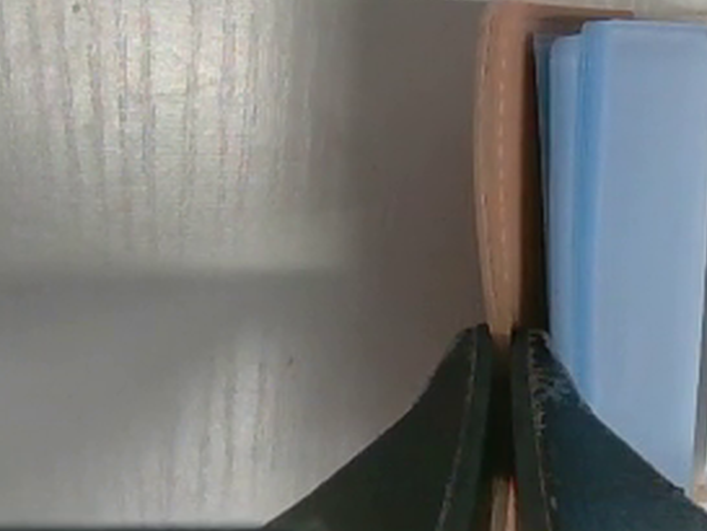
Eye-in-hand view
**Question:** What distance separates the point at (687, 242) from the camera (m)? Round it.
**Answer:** It's roughly 0.15 m from the lens.

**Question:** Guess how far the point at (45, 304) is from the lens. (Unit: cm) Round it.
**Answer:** 16 cm, roughly.

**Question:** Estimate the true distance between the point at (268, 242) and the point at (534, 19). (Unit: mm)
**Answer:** Estimated: 55 mm.

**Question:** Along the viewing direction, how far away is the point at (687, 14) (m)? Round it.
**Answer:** Roughly 0.20 m.

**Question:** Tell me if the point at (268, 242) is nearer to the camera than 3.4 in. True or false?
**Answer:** false

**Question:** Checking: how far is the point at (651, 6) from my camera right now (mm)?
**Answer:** Approximately 191 mm.

